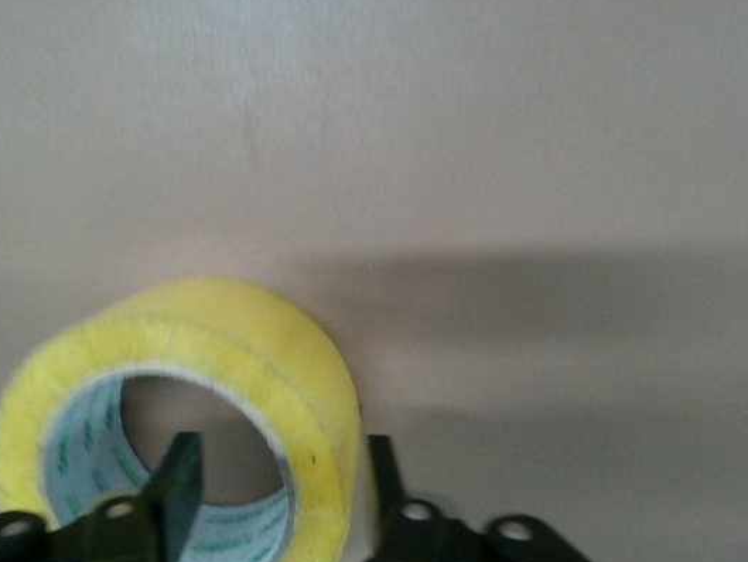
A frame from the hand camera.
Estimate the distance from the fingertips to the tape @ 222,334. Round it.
2 inches
